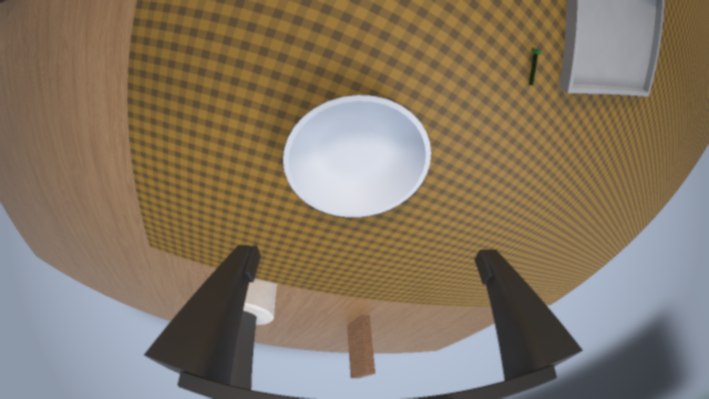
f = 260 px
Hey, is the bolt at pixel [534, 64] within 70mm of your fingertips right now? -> no
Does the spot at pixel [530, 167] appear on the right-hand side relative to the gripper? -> yes
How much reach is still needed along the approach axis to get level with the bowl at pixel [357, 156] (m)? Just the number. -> 0.078
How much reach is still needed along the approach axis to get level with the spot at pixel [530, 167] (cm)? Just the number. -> 9.4
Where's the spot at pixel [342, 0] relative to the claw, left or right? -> left
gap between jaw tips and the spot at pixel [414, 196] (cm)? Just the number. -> 10.5
